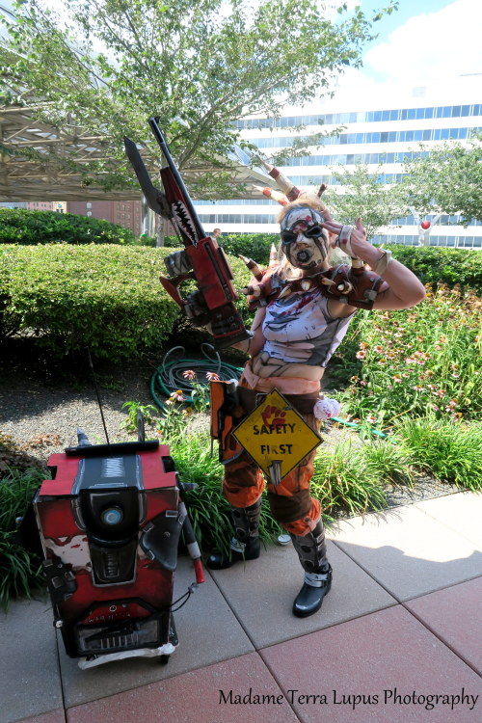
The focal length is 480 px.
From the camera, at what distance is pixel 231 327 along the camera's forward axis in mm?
2109

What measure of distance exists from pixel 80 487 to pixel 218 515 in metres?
1.36

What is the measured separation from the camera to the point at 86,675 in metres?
2.04

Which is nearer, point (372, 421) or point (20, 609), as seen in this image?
point (20, 609)

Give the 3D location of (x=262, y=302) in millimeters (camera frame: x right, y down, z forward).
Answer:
(110, -300, 2420)

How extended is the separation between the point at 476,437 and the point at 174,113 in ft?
20.5

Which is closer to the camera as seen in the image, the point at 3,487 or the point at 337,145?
the point at 3,487

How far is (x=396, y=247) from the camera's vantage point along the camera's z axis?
1152cm

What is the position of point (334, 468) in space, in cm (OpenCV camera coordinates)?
(68, 78, 350)

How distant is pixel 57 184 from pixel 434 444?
22166 mm

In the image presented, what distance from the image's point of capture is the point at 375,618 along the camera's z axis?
2.42 m

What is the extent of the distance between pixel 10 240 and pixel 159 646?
9101 millimetres

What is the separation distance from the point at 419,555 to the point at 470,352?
3195 mm

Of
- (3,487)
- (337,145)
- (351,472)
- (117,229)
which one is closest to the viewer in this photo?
(3,487)

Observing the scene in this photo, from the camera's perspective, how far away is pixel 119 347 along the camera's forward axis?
4594mm

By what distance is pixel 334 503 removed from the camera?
3.40m

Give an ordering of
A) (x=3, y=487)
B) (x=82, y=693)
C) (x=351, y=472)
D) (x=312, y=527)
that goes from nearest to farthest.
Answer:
(x=82, y=693)
(x=312, y=527)
(x=3, y=487)
(x=351, y=472)

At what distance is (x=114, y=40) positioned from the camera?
749 centimetres

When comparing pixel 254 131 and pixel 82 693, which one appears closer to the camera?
pixel 82 693

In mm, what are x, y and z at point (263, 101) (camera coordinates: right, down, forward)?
(393, -4508, 8297)

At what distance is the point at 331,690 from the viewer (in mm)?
2004

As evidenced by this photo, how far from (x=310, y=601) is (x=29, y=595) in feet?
4.74

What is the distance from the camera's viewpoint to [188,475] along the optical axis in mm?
3148
